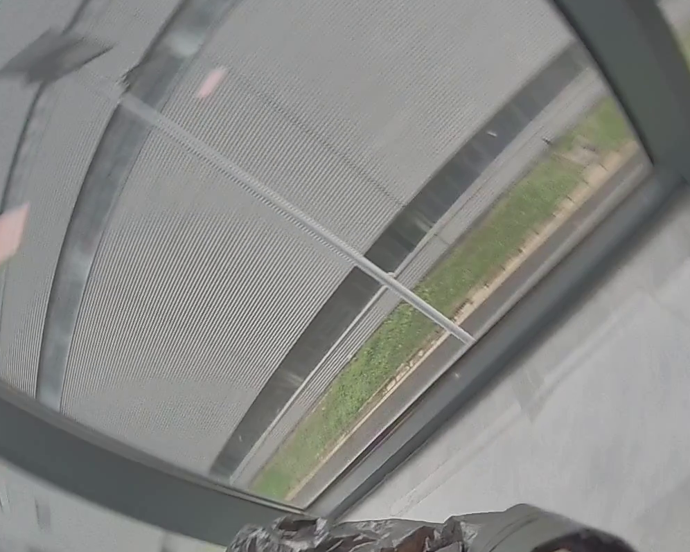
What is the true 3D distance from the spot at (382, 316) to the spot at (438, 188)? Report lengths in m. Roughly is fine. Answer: Going straight from the spot at (382, 316) to the spot at (438, 188) covers 0.29 m.
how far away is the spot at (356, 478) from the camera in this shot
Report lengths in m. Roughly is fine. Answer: Measured from the camera, the spot at (356, 478) is 0.89 m away.
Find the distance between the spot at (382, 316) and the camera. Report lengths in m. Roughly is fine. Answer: From the lens, the spot at (382, 316) is about 0.78 m away.
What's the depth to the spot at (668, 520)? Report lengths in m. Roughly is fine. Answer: From the look of it, the spot at (668, 520) is 0.27 m from the camera.
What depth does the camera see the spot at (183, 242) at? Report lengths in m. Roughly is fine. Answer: The estimated depth of the spot at (183, 242) from the camera is 0.73 m.
